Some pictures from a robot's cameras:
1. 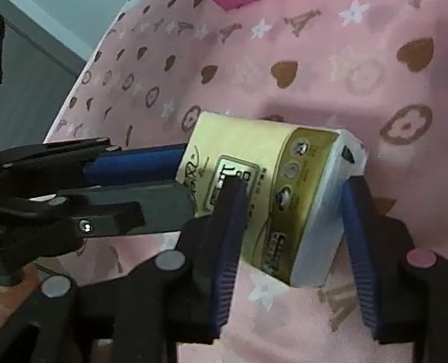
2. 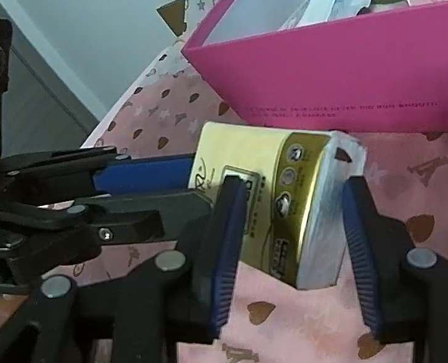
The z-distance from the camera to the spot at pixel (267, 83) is 28.2 centimetres.
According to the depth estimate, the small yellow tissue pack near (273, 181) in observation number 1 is 12.9 centimetres from the camera.
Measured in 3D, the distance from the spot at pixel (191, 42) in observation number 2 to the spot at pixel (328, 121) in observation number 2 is 13.5 centimetres.
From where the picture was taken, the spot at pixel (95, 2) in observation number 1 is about 103.2 centimetres away.
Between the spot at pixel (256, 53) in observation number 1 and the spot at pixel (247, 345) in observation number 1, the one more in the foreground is the spot at pixel (247, 345) in observation number 1.
